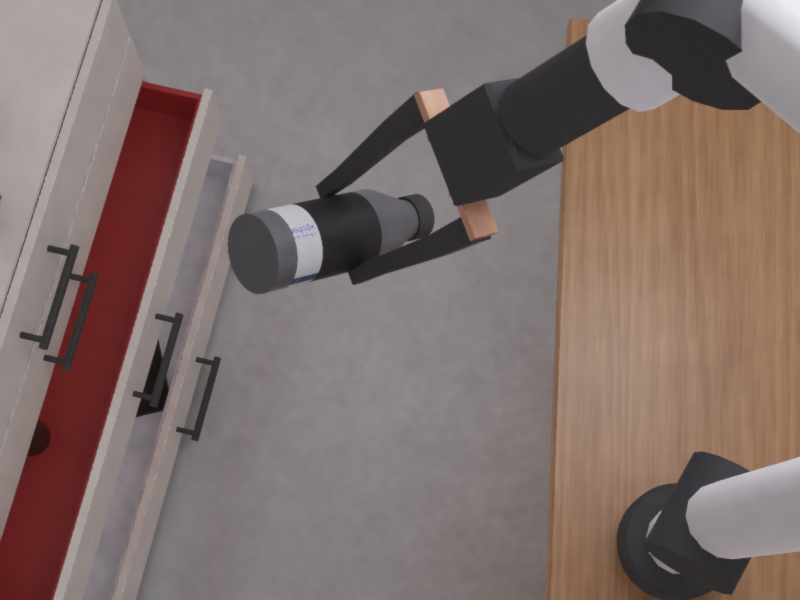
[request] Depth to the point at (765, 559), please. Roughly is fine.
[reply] 4 feet
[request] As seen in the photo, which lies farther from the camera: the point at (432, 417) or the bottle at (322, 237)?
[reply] the point at (432, 417)
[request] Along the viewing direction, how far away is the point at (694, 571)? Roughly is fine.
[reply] 3 feet
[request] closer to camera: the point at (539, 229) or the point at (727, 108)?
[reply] the point at (727, 108)
